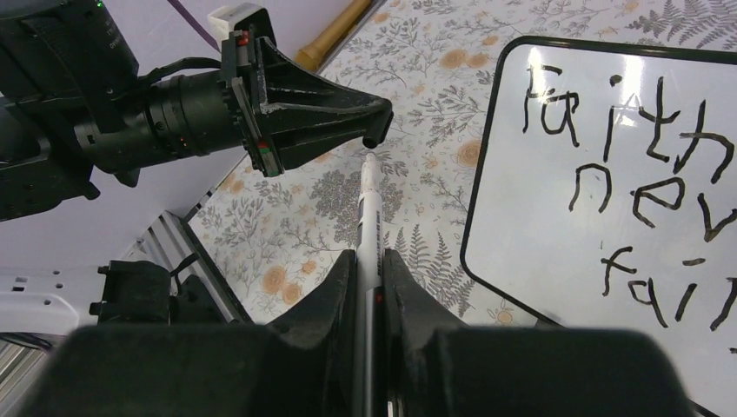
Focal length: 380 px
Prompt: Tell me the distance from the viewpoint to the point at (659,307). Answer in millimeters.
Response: ~244 millimeters

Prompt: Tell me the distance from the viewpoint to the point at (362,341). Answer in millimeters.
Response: ~99 millimeters

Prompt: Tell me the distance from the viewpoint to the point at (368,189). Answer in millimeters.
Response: ~159 millimeters

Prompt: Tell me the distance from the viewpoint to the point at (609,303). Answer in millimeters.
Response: ~267 millimeters

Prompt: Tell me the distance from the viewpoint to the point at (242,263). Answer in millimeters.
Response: ~544 millimeters

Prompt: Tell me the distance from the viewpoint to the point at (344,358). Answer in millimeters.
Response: ~82 millimeters

